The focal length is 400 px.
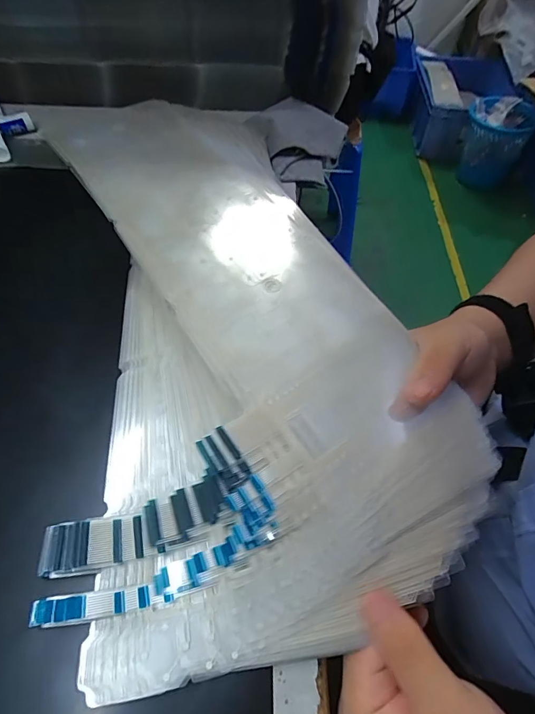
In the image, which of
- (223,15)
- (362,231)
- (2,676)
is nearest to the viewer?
(2,676)

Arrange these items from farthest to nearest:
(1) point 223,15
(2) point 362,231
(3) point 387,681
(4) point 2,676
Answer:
(2) point 362,231 > (1) point 223,15 > (4) point 2,676 > (3) point 387,681

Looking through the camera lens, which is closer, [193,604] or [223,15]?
[193,604]

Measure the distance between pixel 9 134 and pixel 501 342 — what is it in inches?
20.40

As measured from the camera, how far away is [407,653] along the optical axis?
16.7 cm

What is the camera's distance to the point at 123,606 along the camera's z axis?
0.18 meters

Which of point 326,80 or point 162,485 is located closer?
point 162,485

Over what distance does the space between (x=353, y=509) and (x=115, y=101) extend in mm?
508

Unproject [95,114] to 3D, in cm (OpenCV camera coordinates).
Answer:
(-18.7, -26.3, 44.9)

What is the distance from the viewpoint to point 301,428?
22.0 centimetres

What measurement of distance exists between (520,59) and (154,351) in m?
2.54

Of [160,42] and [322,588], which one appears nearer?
[322,588]

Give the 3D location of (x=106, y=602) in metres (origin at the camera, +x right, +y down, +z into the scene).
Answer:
(-0.074, 0.114, 0.181)

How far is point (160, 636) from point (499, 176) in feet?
7.50

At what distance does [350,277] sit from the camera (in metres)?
0.30

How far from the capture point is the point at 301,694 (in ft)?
0.58

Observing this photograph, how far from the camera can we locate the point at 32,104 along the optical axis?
472 mm

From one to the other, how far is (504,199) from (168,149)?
79.15 inches

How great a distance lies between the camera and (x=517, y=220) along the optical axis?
1856 mm

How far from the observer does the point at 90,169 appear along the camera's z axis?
35.3 centimetres

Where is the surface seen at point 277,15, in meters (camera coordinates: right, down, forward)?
(0.010, -0.329, 0.397)

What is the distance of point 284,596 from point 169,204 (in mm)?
292

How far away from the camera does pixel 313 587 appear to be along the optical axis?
0.605ft
